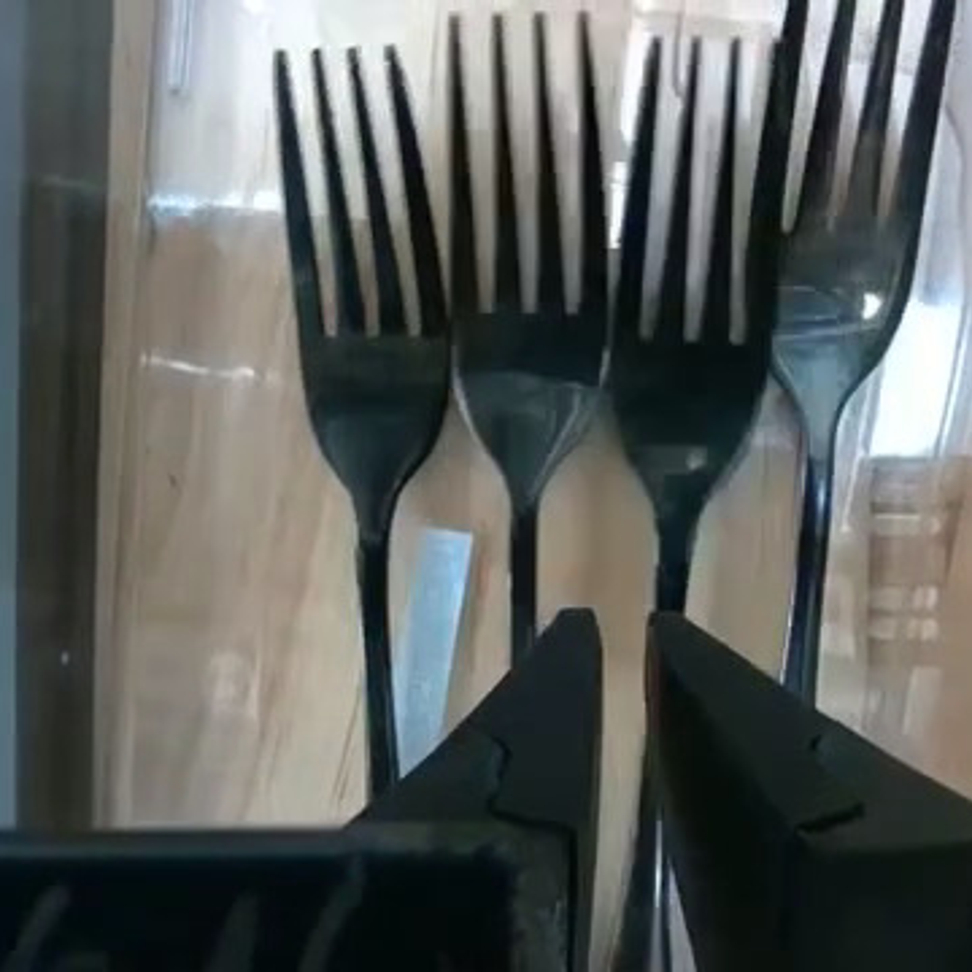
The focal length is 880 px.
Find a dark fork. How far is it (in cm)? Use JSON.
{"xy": [376, 376], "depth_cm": 12.6}
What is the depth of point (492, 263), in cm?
12.4
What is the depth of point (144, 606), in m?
0.147
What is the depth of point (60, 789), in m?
0.147
